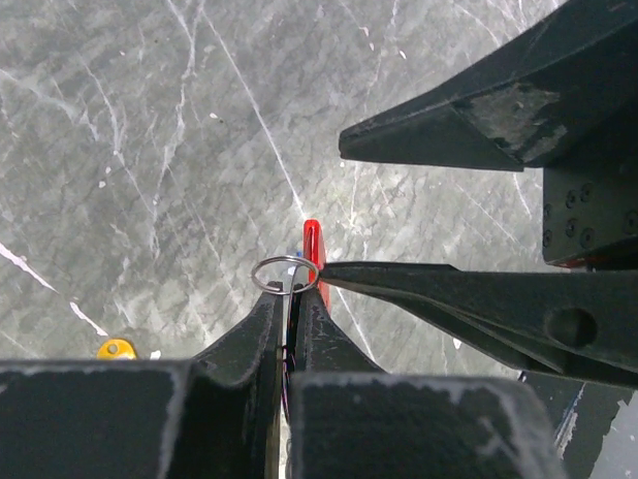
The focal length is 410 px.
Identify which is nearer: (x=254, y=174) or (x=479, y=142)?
(x=479, y=142)

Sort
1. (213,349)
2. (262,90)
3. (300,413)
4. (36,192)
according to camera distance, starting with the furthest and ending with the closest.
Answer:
(262,90) → (36,192) → (213,349) → (300,413)

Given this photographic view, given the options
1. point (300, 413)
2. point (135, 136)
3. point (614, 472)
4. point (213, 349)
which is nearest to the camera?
point (300, 413)

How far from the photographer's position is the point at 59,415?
0.032 metres

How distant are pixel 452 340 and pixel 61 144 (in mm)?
334

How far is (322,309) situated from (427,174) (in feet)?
0.914

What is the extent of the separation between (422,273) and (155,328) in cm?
21.6

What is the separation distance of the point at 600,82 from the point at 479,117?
0.031 m

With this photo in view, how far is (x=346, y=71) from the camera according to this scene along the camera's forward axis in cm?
35.0

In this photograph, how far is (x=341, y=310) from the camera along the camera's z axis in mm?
316

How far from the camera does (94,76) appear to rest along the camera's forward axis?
278 millimetres

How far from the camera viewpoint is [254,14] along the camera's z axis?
32.7cm

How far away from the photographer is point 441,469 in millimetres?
29

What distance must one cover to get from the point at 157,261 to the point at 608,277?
10.16 inches

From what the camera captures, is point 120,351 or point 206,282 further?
point 206,282

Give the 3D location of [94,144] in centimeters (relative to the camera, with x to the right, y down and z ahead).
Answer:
(-15.3, -6.5, 27.2)

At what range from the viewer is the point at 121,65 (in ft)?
0.936

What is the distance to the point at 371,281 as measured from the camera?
0.122 metres

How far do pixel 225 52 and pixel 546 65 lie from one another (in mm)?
269

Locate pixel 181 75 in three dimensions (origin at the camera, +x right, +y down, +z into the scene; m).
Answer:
(-0.103, -0.122, 0.299)

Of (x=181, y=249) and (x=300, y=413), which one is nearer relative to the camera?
(x=300, y=413)

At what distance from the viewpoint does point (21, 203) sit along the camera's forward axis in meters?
0.252

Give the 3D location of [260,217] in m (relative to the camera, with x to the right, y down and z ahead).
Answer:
(-0.044, -0.017, 0.305)
